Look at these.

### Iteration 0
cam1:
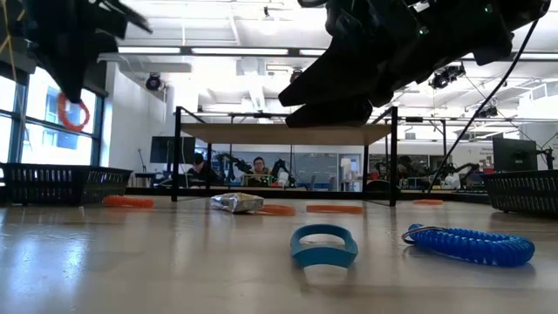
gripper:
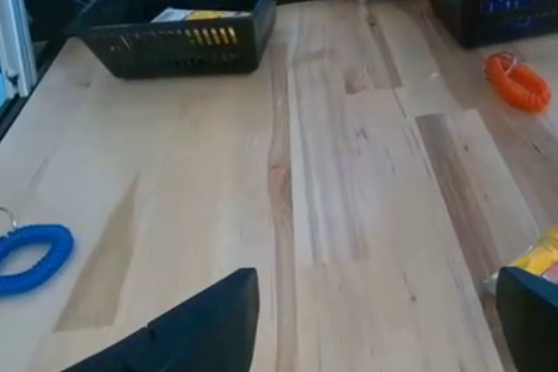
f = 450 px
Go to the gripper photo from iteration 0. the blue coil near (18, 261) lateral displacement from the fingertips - 20.1 centimeters to the left

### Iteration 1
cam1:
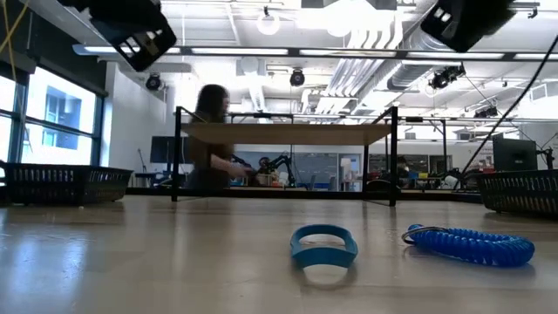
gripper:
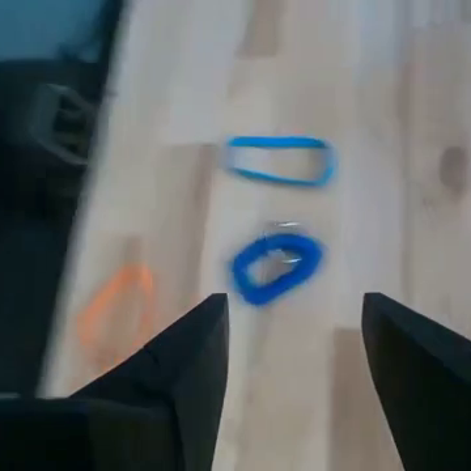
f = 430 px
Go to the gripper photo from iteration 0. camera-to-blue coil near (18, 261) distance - 26.2 centimeters
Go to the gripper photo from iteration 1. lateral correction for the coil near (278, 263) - 0.2 centimeters to the left
